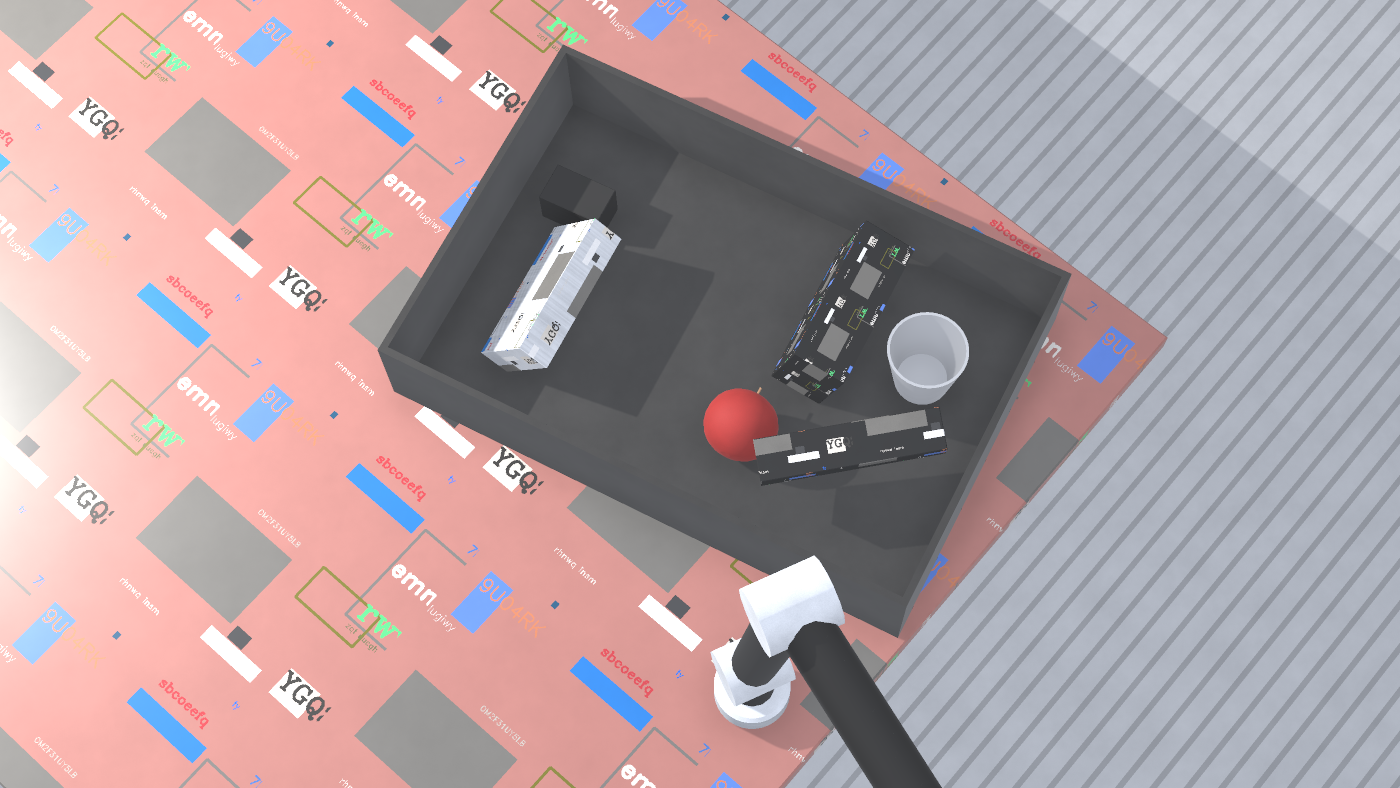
**the depth at the box seen at (551,296)?
A) 0.86 m
B) 1.41 m
C) 2.31 m**
C

**What distance separates the surface at (1125,429) from the camera?
A) 3.02 m
B) 1.96 m**
A

**Report the depth value at the surface at (893,501).
A) 0.35 m
B) 1.23 m
C) 2.32 m
D) 0.65 m**
C

**How far would I have to move to get from the surface at (842,192) to the box seen at (551,296) in a straight line?
A) 0.07 m
B) 0.33 m
C) 0.16 m**
B

